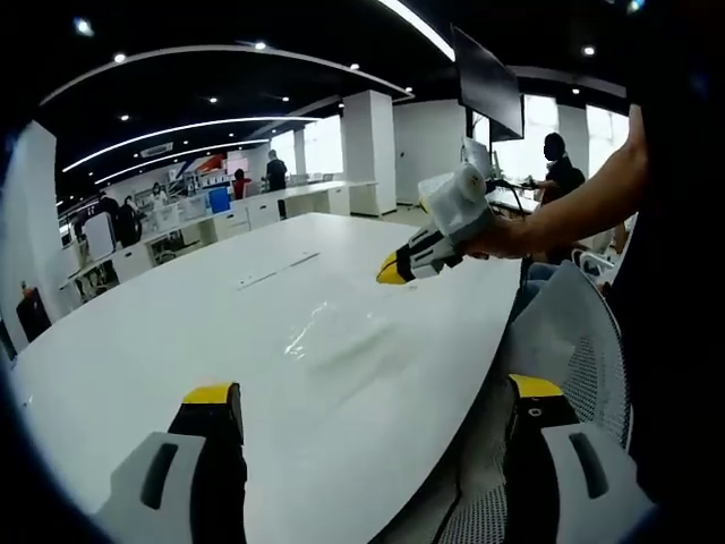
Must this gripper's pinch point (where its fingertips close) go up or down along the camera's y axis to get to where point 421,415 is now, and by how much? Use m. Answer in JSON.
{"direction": "down", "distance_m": 0.126}

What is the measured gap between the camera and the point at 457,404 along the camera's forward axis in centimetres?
26.1

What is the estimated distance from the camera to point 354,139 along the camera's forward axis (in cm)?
422.4

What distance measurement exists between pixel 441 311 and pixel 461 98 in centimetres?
70.4

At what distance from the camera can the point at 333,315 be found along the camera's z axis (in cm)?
46.2

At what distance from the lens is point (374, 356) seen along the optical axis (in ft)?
1.171

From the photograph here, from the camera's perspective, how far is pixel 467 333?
385mm

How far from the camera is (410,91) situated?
405.2 cm

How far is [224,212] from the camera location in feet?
6.796

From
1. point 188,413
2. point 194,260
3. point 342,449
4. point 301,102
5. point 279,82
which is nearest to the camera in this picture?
point 188,413

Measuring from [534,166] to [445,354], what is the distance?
4.487 metres

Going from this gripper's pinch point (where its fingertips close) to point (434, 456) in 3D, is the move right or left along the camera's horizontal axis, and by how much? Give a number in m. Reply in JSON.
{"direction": "right", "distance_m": 0.075}

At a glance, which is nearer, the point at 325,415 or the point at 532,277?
the point at 325,415

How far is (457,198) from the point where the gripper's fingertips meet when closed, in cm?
18.9

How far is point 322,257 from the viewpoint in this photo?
2.435 ft

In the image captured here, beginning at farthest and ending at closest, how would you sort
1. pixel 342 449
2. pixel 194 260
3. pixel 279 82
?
1. pixel 279 82
2. pixel 194 260
3. pixel 342 449

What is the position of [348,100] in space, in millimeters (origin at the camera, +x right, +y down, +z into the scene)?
(-415, -3490, 3954)

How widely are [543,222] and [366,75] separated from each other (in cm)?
418.6

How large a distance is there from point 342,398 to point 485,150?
1.223 m

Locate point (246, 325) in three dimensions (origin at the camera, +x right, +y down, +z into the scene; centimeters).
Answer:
(-24.7, 10.8, 43.2)

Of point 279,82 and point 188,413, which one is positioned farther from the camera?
point 279,82

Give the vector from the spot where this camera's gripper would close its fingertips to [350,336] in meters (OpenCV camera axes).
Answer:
(-0.029, 0.059, 0.280)

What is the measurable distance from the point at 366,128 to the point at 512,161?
9.110ft

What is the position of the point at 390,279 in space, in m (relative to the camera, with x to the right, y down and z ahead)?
(0.030, 0.010, 0.337)

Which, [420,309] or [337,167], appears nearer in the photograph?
[420,309]

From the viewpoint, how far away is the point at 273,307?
19.39 inches

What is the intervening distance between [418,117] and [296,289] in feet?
16.843
